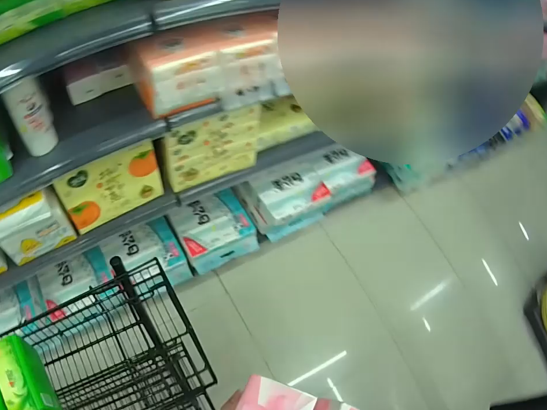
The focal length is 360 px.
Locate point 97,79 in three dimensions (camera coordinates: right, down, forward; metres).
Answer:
(-0.443, -0.355, 0.825)

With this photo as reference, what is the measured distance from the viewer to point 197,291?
4.801ft

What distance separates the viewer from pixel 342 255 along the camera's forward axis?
1.951 m

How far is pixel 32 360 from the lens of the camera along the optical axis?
472 mm

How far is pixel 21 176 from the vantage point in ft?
2.261

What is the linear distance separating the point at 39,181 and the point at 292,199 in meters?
1.048

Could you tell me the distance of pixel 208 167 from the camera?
1109mm

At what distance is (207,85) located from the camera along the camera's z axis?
2.516ft

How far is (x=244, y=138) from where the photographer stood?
109.5 centimetres

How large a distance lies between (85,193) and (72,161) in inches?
5.77

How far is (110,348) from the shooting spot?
31.72 inches

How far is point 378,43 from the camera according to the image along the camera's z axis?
71.53 inches

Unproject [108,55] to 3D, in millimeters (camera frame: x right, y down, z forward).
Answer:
(-412, -420, 824)

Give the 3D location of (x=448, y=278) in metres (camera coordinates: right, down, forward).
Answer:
(1.246, 0.448, 2.233)
